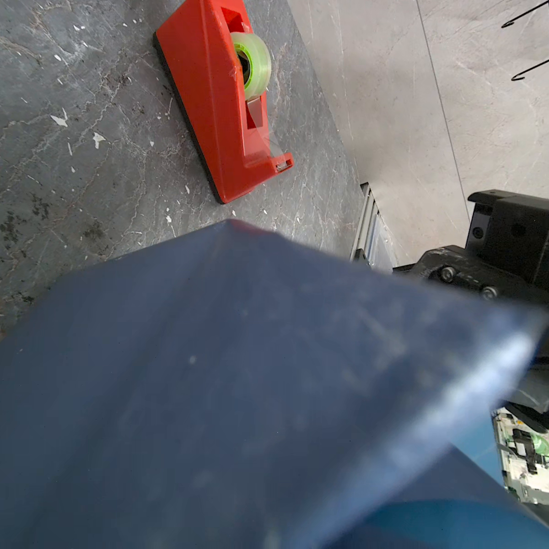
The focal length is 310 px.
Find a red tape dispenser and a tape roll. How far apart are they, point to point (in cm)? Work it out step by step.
Red tape dispenser: at (213, 54), depth ≈ 24.8 cm
Tape roll: at (253, 54), depth ≈ 25.2 cm
Difference in the image plane ≈ 3.2 cm
Depth difference = 25.2 − 24.8 = 0.4 cm
Straight-line distance = √(difference in the image plane² + depth difference²) = √(3.2² + 0.4²) = 3.2 cm
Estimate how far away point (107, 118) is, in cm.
22.4
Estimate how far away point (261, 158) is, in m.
0.280
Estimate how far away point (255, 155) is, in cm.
28.0
